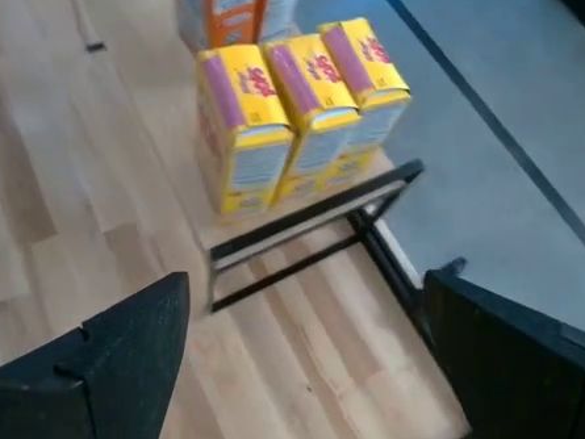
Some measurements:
Q1. Homework: given the wrist camera view, must the robot's hand move up or down to point directly at the yellow cereal box at [320, 104]?
A. down
B. up
A1. B. up

Q2. how far left-right is the yellow cereal box at [320, 104] relative to the hand
A2. Right: 19 mm

Q3. How much does the wrist need to advance for the fingertips to be even with the yellow cereal box at [320, 104]?
A. 104 mm
B. 172 mm
A3. B. 172 mm

